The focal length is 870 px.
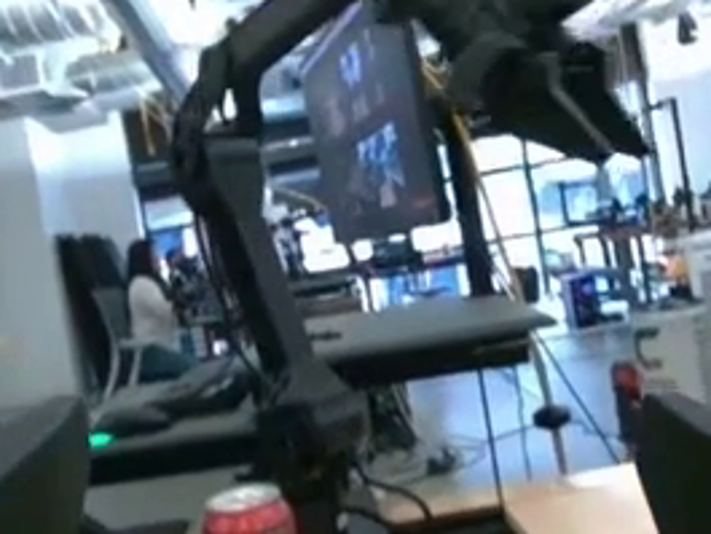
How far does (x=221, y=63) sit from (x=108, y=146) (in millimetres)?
4630

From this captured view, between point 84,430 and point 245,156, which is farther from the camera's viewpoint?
point 245,156

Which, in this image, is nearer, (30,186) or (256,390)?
(256,390)

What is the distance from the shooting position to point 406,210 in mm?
1284

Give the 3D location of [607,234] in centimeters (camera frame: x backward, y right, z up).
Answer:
(-489.6, 137.5, 17.5)

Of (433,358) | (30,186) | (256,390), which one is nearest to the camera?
(256,390)

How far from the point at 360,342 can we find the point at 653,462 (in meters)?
1.154

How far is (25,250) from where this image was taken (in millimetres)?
4984

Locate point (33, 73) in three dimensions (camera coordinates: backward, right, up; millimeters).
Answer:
(-5064, -1917, 1147)

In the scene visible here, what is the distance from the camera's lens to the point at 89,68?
5.176 meters

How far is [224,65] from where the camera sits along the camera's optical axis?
2.459 ft

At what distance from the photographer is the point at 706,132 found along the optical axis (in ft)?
17.087

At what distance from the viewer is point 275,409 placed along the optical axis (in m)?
0.745

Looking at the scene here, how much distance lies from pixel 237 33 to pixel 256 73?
0.037 meters

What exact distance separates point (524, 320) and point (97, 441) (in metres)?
0.632

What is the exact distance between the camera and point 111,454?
1.213 m

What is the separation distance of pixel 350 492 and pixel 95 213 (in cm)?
451.2

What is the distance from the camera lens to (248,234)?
30.28 inches

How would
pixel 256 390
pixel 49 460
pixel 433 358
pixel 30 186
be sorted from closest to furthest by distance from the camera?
pixel 49 460 < pixel 256 390 < pixel 433 358 < pixel 30 186

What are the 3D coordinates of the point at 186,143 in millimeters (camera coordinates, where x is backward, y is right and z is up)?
(-759, -149, 108)

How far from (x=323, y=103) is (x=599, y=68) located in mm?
1013

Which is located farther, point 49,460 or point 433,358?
point 433,358

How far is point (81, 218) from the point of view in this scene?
5078 millimetres
